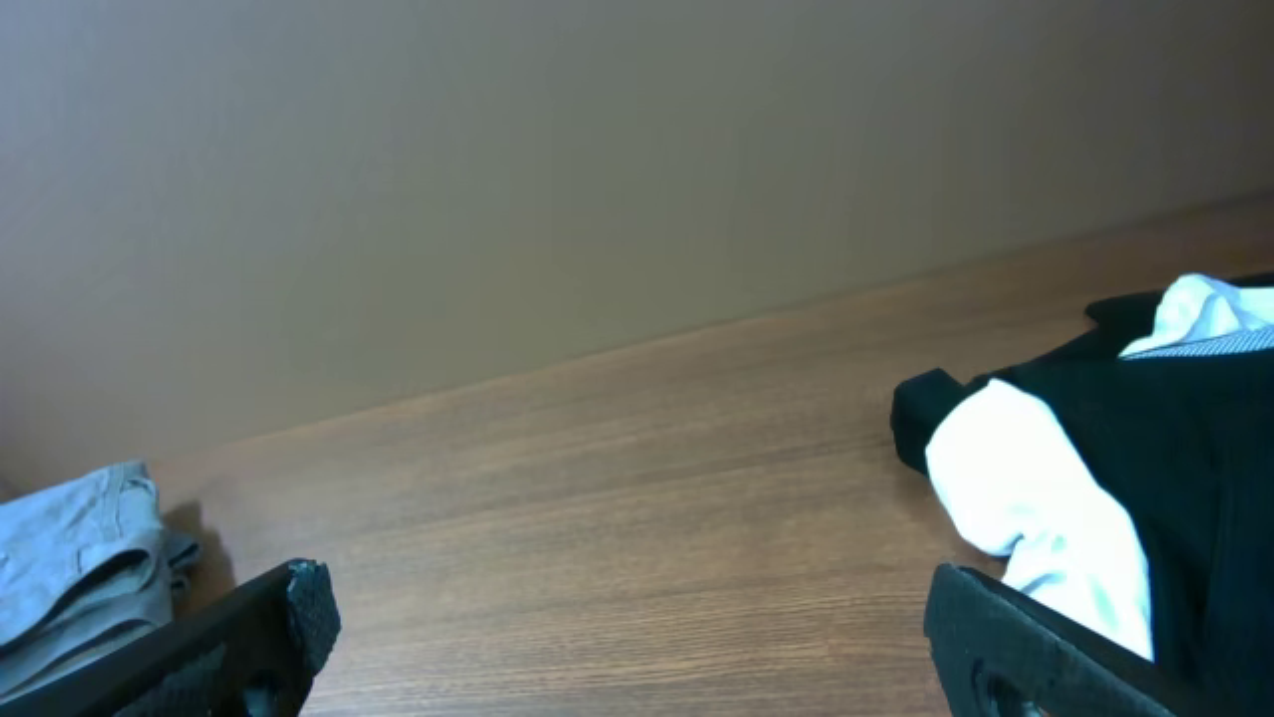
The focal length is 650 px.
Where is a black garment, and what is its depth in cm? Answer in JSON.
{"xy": [1165, 419], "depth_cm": 32.0}
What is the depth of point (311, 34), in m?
0.53
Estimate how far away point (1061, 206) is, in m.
0.54
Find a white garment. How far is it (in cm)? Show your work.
Location: (1032, 510)
Edge pixels: (1007, 566), (1106, 493)
Apparent span = sqrt((1106 - 1007)**2 + (566 - 493)**2) = 123 px
Real span ~ 5.3 cm
Distance from the camera = focal length * real span / apparent span = 650 * 5.3 / 123 = 28.0 cm
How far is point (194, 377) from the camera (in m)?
0.73
